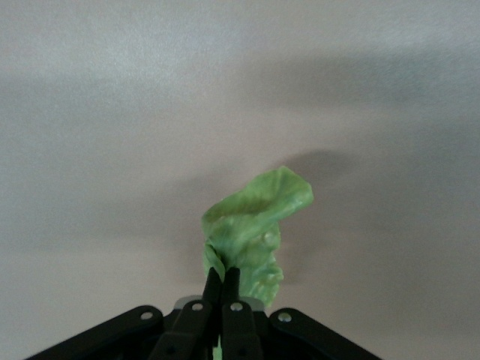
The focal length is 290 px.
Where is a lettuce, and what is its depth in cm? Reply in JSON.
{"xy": [241, 229], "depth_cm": 15.4}
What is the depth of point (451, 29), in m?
0.186
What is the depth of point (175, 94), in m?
0.210
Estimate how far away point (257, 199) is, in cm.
16.1
